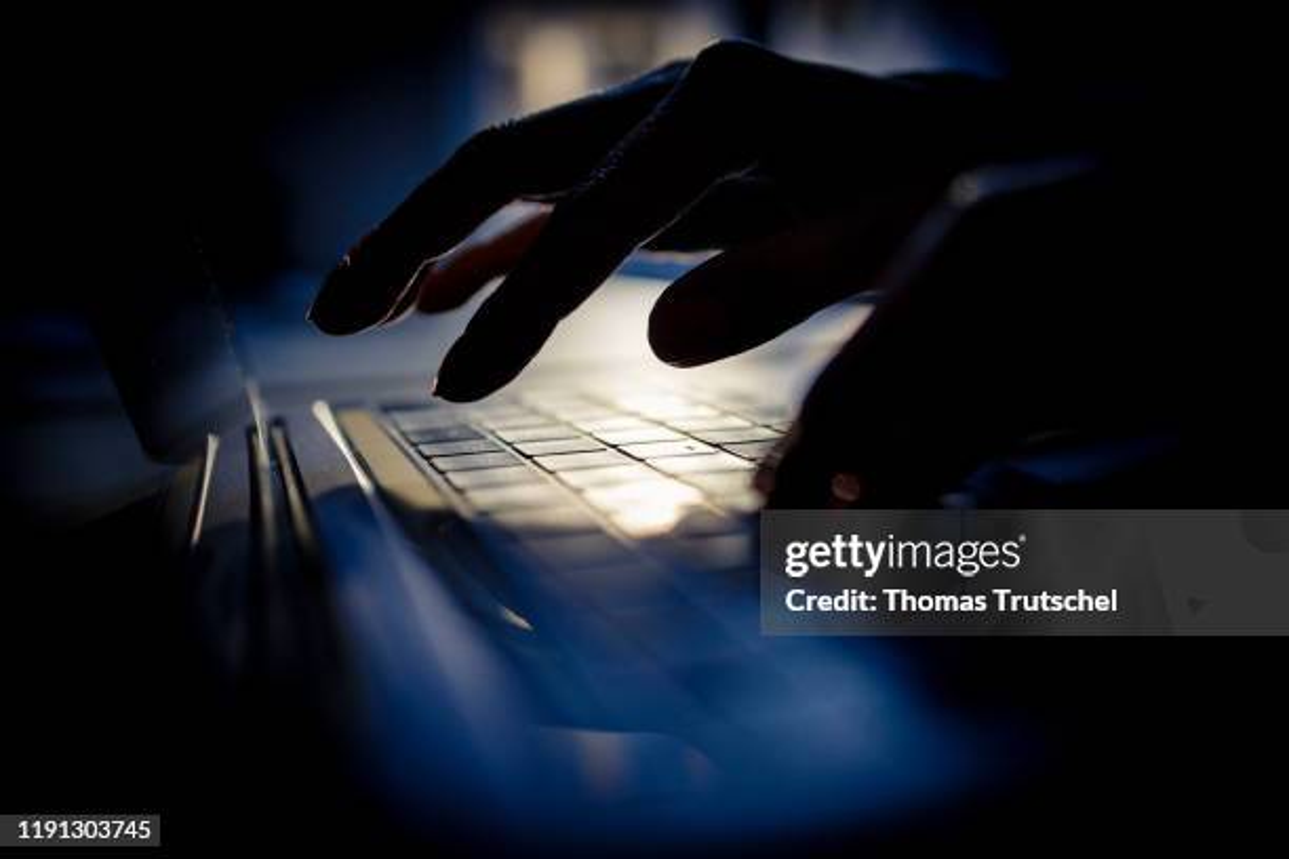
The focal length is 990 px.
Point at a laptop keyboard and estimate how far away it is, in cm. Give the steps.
Pixel: (599, 472)
Opposite edges: (405, 447), (759, 497)
Apparent span = sqrt((759 - 405)^2 + (497 - 447)^2) = 358 px
Real span: about 11.0 cm
Distance = focal length * real span / apparent span = 990 * 11.0 / 358 = 30.4 cm
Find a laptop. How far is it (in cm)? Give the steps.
Pixel: (523, 575)
Opposite edges: (106, 354), (965, 790)
Apparent span = sqrt((965 - 106)^2 + (790 - 354)^2) = 963 px
Real span: about 21.8 cm
Distance = focal length * real span / apparent span = 990 * 21.8 / 963 = 22.4 cm
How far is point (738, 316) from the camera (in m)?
0.34
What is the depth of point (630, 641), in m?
0.20
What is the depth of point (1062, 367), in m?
0.28
